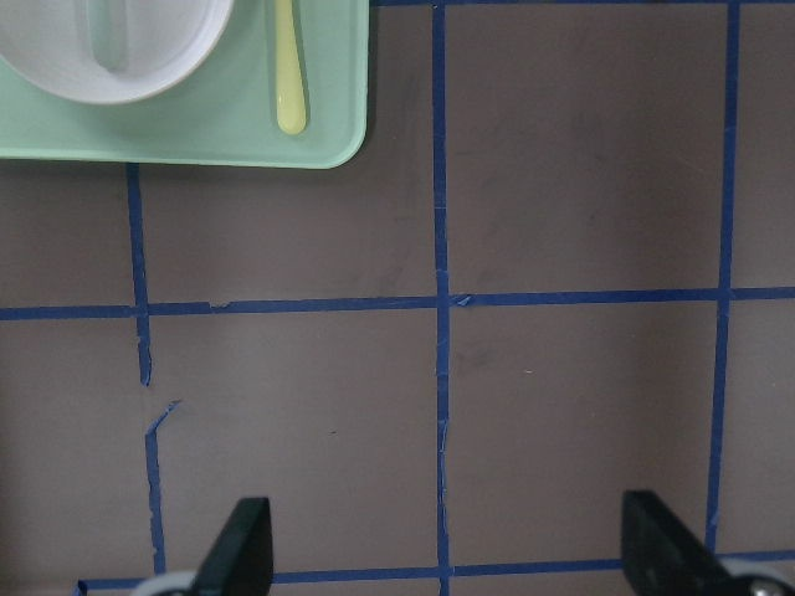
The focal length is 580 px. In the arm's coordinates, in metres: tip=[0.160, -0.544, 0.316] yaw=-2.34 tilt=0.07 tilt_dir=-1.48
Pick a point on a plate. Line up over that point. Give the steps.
Plate: at (87, 50)
Going straight down, the gripper lands at: (401, 349)
Error right in the image ≈ -0.234 m
Error up in the image ≈ 0.239 m
Image right, in the arm's axes = (cos(yaw), sin(yaw)) = (cos(-2.34), sin(-2.34)) = (-0.696, -0.718)
Image up, in the arm's axes = (-sin(yaw), cos(yaw)) = (0.718, -0.696)
Move = error right * image right + error up * image up = -0.234 * (-0.696, -0.718) + 0.239 * (0.718, -0.696) = (0.334, 0.002) m
New position = tip + move = (0.160, -0.544) + (0.334, 0.002) = (0.494, -0.542) m
Length of the move = sqrt(0.334^2 + 0.002^2) = 0.334 m
Lined up before the move (within 0.02 m)? 0.334 >= 0.02, so no
